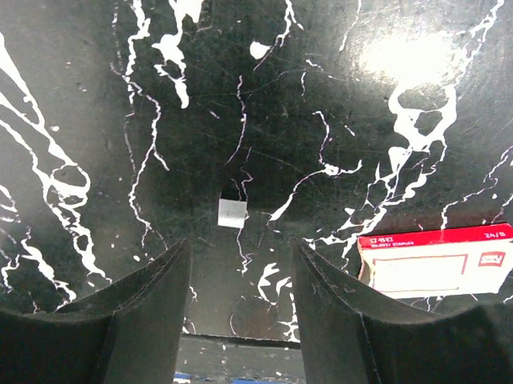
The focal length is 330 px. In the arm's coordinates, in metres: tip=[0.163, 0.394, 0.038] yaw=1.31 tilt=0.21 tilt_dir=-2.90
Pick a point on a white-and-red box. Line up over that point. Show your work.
White-and-red box: at (468, 260)
Spot straight below the gripper: (244, 226)
Error right in the image ≈ 0.107 m
Error up in the image ≈ -0.008 m
Image right, in the arm's axes = (cos(yaw), sin(yaw)) = (cos(1.31), sin(1.31)) = (0.258, 0.966)
Image up, in the arm's axes = (-sin(yaw), cos(yaw)) = (-0.966, 0.258)
Move = error right × image right + error up × image up = 0.107 × (0.258, 0.966) + (-0.008) × (-0.966, 0.258) = (0.035, 0.101) m
Target = tip + move = (0.163, 0.394) + (0.035, 0.101) = (0.198, 0.495) m
Length of the move = √(0.035² + 0.101²) = 0.107 m
Lined up before the move (within 0.02 m)? 0.107 ≥ 0.02, so no
